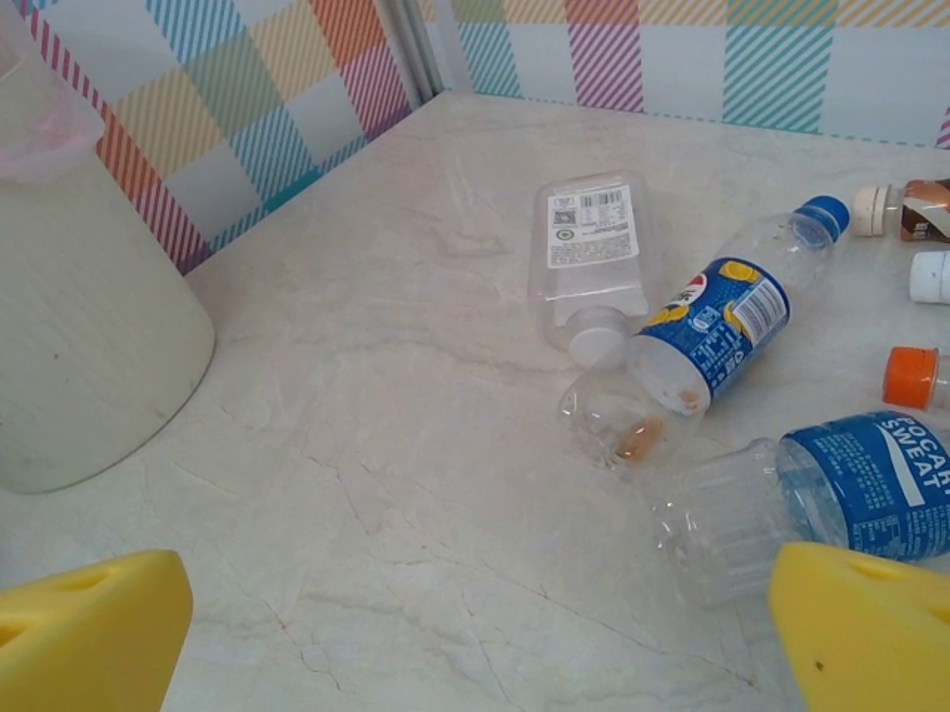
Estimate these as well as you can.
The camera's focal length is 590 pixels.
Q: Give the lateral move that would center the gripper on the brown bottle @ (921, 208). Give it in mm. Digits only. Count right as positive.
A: 280
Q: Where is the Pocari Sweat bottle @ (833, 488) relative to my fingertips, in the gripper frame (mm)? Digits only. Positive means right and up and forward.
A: (144, -77, 117)
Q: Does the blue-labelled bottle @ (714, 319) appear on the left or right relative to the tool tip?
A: right
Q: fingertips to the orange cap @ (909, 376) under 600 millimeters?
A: yes
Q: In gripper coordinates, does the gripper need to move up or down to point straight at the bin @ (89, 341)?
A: down
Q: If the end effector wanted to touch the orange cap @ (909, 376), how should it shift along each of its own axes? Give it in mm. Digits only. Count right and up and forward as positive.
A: (213, -60, 183)
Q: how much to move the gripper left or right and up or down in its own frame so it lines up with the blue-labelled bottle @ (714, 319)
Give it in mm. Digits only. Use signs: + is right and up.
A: (130, -47)
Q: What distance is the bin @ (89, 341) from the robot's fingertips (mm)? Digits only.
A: 410
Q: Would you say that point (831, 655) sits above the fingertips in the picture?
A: no
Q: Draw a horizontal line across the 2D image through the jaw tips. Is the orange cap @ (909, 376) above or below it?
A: above
